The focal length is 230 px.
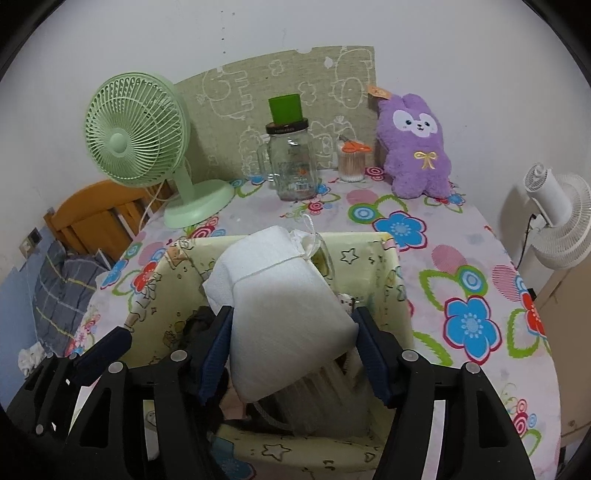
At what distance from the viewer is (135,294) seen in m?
0.297

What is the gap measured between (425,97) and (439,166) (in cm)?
18.6

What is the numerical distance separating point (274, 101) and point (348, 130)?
7.93 inches

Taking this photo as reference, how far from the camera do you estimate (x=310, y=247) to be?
0.139 m

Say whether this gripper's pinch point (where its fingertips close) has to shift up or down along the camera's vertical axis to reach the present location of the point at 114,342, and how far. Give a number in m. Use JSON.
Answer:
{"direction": "down", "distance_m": 0.021}

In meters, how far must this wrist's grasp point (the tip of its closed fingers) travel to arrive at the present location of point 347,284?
0.078

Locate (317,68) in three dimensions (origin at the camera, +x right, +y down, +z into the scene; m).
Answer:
(0.047, -0.369, 0.341)

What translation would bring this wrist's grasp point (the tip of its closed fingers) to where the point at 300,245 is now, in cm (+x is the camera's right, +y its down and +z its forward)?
(0.3, -4.1, 0.4)

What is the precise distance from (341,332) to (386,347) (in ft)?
0.081

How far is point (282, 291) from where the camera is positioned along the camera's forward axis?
0.357 ft

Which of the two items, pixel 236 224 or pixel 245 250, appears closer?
pixel 245 250

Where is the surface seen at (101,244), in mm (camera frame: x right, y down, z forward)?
(-823, -38, 717)

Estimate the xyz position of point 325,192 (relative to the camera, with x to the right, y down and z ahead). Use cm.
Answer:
(6.0, -11.2, 41.1)

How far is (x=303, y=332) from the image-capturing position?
0.327ft

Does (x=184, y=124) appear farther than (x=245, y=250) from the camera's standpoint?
Yes

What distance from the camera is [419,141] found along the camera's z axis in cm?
31.5

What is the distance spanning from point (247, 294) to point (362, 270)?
0.354 feet

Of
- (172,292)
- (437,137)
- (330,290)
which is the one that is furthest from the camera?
(437,137)

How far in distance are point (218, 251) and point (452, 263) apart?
276 millimetres

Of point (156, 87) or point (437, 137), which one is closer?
point (156, 87)

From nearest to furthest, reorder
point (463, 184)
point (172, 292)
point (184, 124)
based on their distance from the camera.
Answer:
point (172, 292)
point (184, 124)
point (463, 184)

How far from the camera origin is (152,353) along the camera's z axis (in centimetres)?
14.8

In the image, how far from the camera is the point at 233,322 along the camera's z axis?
104 millimetres

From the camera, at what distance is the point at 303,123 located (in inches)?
12.53

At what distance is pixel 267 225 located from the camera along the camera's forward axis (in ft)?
1.205

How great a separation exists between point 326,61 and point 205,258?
43.3 centimetres

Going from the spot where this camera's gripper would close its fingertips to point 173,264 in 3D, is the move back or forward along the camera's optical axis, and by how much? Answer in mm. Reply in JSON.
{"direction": "forward", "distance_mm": 59}
